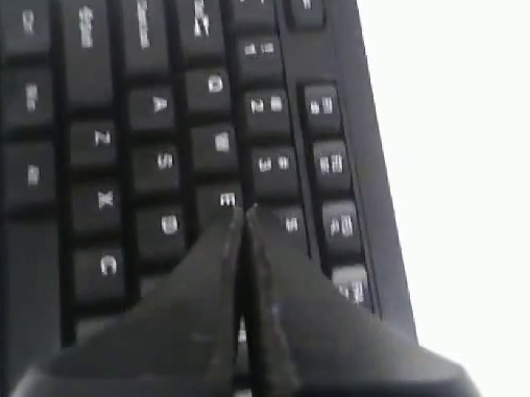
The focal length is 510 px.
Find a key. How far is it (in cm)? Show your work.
Position in the image: (86, 50)
Endpoints: (62, 53), (109, 50)
Size in the image = sqrt((109 - 62)^2 + (53 - 50)^2) = 47 px
True size: about 1.5 cm
Distance from the camera = focal length * true size / size in the image = 510 * 1.5 / 47 = 16.3 cm
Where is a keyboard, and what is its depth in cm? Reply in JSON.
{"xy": [125, 109], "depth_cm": 16.7}
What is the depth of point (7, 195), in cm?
15.9
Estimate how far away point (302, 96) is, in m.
0.17
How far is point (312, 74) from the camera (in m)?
0.18
